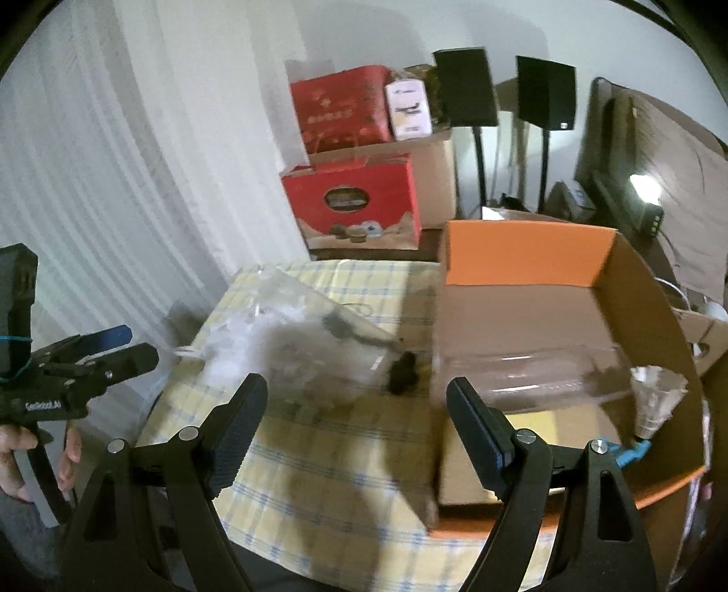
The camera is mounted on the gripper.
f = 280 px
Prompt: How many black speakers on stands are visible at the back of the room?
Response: Two speakers

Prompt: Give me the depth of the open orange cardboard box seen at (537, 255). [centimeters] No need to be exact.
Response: approx. 28 cm

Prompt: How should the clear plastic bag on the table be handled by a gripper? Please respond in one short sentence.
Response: Pinch a loose fold of the plastic gently and lift it slowly.

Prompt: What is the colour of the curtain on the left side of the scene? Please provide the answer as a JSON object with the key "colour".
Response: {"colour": "white"}

